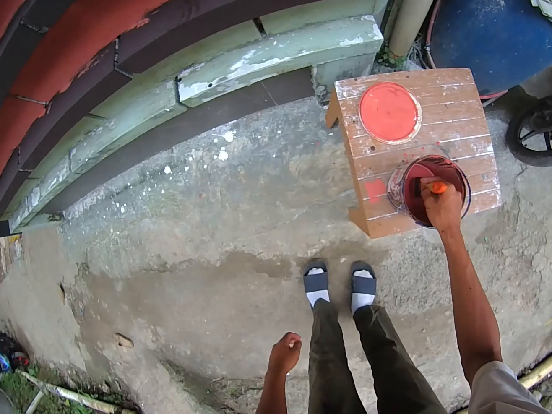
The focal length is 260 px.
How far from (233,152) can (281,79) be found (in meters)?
0.401

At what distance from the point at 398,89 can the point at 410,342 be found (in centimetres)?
115.8

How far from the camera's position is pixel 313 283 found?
44.03 inches

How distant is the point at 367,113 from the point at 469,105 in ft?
1.090

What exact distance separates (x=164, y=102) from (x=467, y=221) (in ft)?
4.436

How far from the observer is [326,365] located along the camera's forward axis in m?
0.638

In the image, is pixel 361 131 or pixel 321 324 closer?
pixel 361 131

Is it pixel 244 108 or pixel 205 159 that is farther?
pixel 205 159

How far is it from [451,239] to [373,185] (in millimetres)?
288

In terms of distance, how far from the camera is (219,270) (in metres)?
1.248

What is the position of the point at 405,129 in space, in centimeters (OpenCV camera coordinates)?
(34.2, -21.3, 60.9)

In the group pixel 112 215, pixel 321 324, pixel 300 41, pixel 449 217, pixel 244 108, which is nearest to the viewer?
pixel 449 217

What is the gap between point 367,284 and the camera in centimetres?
105.8

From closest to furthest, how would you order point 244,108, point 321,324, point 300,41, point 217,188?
point 300,41
point 321,324
point 244,108
point 217,188

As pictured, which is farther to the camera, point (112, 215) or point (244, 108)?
point (112, 215)

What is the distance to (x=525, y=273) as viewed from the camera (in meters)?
0.881

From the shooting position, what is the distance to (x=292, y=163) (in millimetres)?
1125

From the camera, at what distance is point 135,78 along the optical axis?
0.608 meters

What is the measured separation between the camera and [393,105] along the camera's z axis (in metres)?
0.612

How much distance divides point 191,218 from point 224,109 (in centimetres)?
56.7

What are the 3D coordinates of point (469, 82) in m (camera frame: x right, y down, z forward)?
(0.560, -0.389, 0.545)

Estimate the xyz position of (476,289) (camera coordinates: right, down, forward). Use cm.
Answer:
(33.6, 14.3, 32.4)

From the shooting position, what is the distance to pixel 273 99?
1051 millimetres
